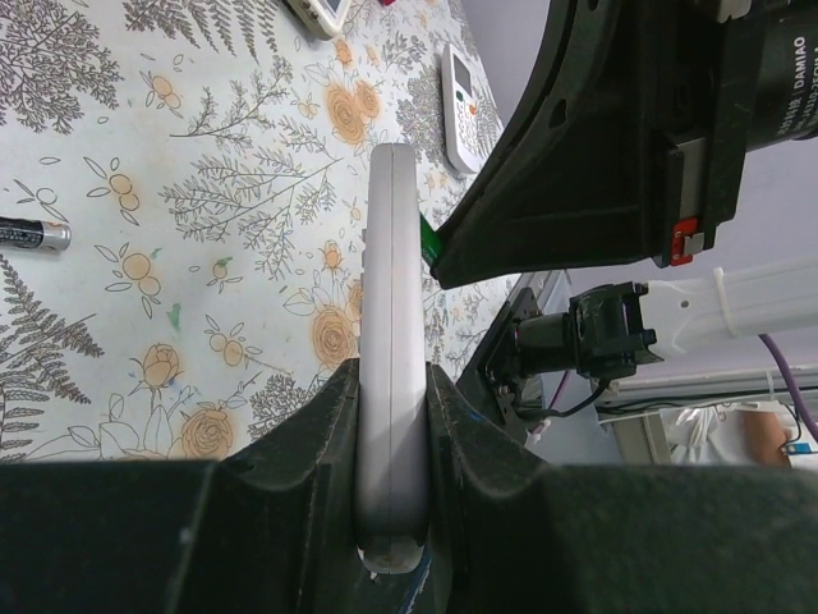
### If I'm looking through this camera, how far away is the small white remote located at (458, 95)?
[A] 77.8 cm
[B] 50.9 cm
B

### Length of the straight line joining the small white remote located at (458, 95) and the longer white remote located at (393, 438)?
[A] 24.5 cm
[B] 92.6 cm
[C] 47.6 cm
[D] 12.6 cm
C

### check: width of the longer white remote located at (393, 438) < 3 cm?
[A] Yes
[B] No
A

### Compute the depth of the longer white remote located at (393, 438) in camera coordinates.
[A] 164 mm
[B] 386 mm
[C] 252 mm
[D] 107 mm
D

